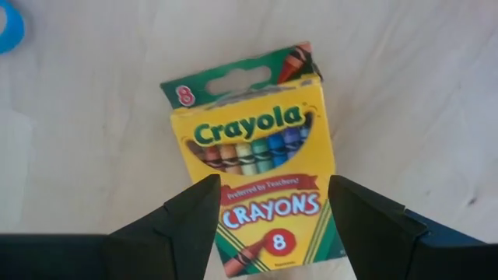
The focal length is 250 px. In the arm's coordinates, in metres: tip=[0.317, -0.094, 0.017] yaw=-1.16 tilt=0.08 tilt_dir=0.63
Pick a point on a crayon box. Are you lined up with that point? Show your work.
Crayon box: pixel (257, 162)
Spot straight below the gripper: (274, 185)
Gap right in the picture ≈ -0.008 m
Gap up in the picture ≈ 0.010 m
Picture right, in the arm's axes = (cos(yaw), sin(yaw)) = (cos(-1.16), sin(-1.16)) = (0.399, -0.917)
Picture up, in the arm's axes = (-sin(yaw), cos(yaw)) = (0.917, 0.399)
Move = gap right × picture right + gap up × picture up = -0.008 × (0.399, -0.917) + 0.010 × (0.917, 0.399) = (0.006, 0.011) m
New position = tip + move = (0.317, -0.094) + (0.006, 0.011) = (0.323, -0.083) m
Distance to move = √(0.006² + 0.011²) = 0.013 m
Lined up (within 0.02 m)? 0.013 < 0.02, so yes
